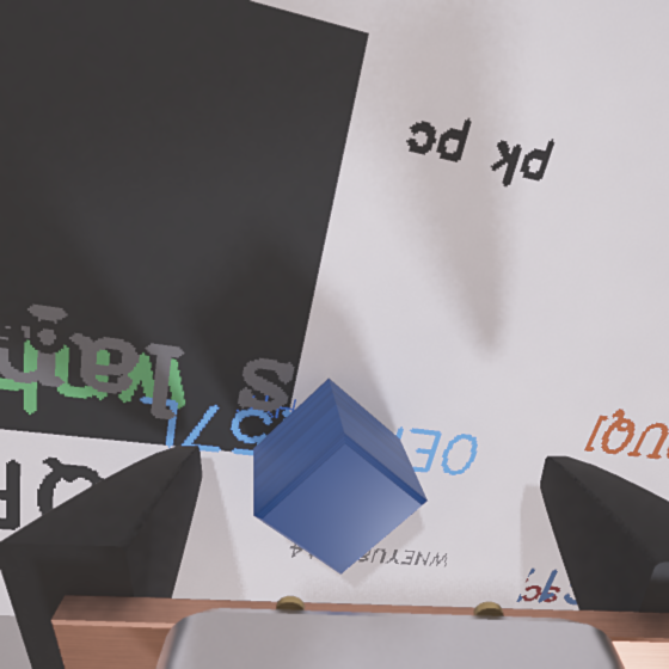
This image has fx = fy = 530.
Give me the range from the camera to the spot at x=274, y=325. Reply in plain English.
Looks like 141 millimeters.
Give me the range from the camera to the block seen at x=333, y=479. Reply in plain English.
Looks like 125 millimeters.
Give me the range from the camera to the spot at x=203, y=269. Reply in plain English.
Looks like 133 millimeters.
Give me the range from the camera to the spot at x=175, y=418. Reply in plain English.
Looks like 148 millimeters.
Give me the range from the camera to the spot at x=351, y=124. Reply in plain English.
Looks like 125 millimeters.
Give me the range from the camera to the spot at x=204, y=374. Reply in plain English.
Looks like 144 millimeters.
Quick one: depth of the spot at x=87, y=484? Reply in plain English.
152 millimeters from the camera.
